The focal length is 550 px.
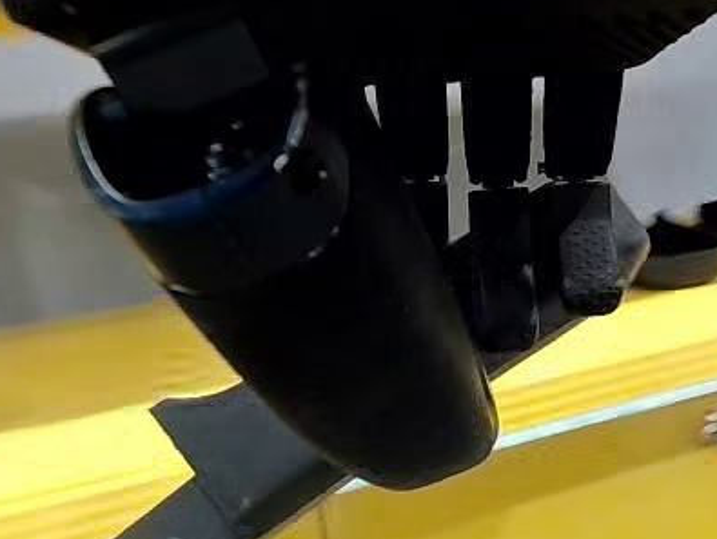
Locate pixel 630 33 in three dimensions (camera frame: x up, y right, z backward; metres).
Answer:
(0.027, 0.031, -0.060)

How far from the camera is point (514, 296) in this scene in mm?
112

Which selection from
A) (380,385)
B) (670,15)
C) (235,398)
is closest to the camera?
(670,15)

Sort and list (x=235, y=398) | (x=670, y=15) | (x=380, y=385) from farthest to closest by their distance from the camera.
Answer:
(x=235, y=398) > (x=380, y=385) > (x=670, y=15)

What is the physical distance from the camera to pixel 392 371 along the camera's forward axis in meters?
0.076

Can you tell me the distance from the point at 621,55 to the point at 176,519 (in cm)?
14.7

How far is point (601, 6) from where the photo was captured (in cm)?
5.4

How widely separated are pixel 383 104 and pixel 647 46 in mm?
57

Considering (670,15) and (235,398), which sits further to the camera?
(235,398)

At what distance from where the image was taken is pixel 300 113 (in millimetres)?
59

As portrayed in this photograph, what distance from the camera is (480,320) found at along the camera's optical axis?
0.368 ft

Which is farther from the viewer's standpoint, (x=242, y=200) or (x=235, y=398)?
(x=235, y=398)

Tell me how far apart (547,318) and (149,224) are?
0.084 metres

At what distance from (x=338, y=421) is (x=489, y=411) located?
0.106 feet

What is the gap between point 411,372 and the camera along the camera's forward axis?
78 mm

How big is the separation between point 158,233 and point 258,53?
2.1 cm

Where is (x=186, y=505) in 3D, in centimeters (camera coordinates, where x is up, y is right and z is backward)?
(-6.1, -4.4, -14.9)

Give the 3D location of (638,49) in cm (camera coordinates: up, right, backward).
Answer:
(2.7, 3.4, -6.4)

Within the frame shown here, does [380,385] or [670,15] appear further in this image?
[380,385]

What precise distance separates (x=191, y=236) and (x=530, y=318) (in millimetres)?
73

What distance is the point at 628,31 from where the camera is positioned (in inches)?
2.32

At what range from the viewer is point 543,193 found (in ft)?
0.385

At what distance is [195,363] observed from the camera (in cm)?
43.6
